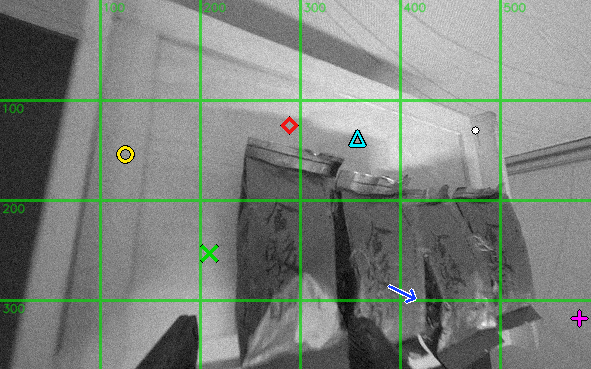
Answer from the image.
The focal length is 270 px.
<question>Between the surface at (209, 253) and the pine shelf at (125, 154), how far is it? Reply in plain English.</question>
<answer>About 5.4 centimetres apart.</answer>
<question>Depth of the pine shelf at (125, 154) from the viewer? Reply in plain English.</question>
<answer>Looks like 10.8 centimetres.</answer>
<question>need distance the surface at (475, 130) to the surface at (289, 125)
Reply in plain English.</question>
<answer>The distance is about 19.2 centimetres.</answer>
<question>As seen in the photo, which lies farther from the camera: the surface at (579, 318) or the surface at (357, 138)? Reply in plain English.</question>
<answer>The more distant is the surface at (579, 318).</answer>
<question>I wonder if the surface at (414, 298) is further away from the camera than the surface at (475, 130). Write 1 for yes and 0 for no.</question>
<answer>0</answer>
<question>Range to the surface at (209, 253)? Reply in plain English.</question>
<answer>It's about 12.1 centimetres away.</answer>
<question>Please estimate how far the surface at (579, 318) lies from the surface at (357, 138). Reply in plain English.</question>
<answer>60.8 centimetres</answer>
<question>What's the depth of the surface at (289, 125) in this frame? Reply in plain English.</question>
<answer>The camera is 15.8 centimetres from the surface at (289, 125).</answer>
